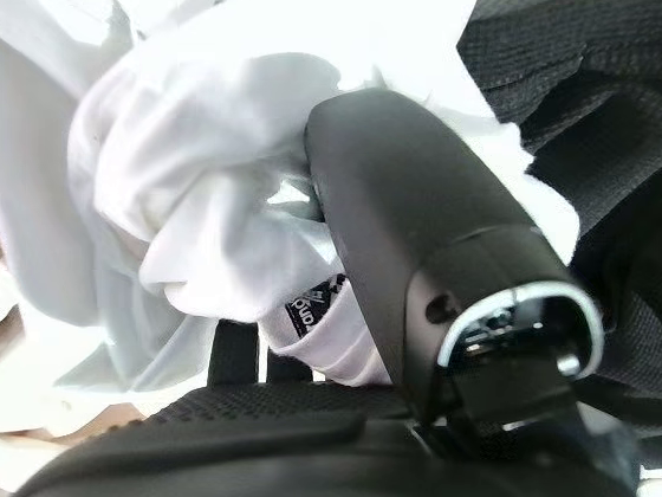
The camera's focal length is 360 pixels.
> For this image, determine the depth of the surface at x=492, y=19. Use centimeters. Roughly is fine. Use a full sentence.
Seen from the camera, the surface at x=492, y=19 lies at a depth of 9 centimeters.
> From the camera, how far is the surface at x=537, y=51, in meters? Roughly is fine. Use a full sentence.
In this image, the depth of the surface at x=537, y=51 is roughly 0.09 meters.
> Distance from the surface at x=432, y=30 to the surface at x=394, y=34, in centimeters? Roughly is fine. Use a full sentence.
The segment joining the surface at x=394, y=34 and the surface at x=432, y=30 has a length of 1 centimeter.
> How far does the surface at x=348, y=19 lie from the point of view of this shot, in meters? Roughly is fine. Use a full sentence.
The surface at x=348, y=19 sits 0.09 meters from the camera.
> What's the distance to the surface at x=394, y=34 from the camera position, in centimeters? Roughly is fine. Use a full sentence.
The distance from the camera to the surface at x=394, y=34 is 9 centimeters.
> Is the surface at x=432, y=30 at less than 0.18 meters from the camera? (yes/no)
Yes
